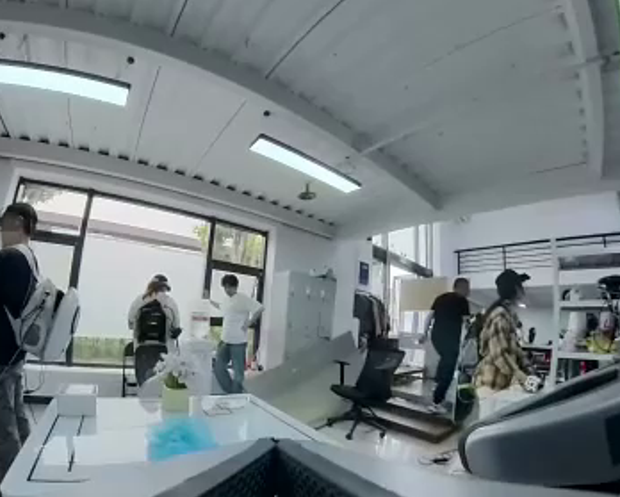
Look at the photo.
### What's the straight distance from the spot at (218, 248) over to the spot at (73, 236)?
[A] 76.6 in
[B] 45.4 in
[A] 76.6 in

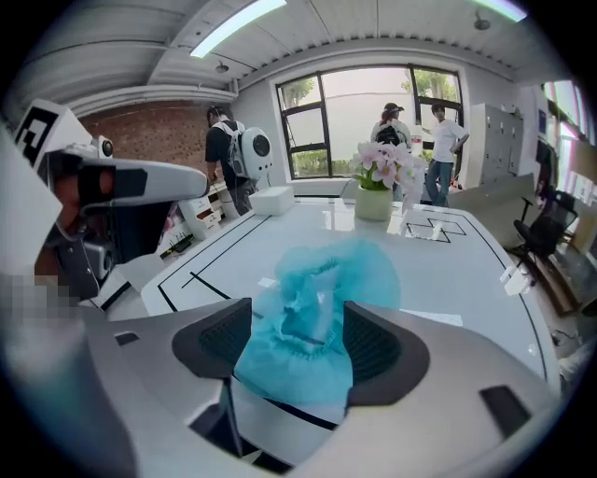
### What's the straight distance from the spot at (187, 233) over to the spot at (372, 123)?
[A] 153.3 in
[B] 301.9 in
[A] 153.3 in

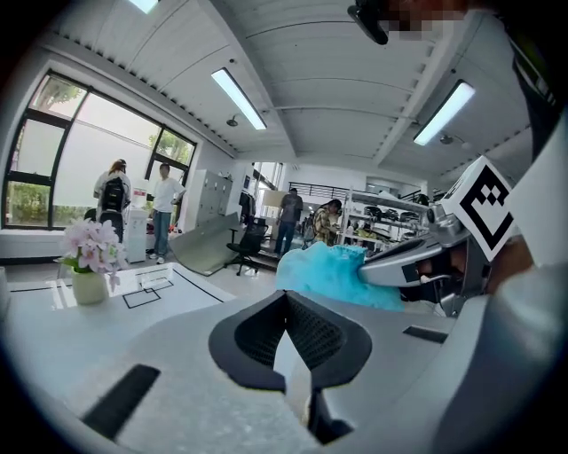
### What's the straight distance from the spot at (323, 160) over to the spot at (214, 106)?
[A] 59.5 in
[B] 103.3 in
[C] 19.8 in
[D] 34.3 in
[B] 103.3 in

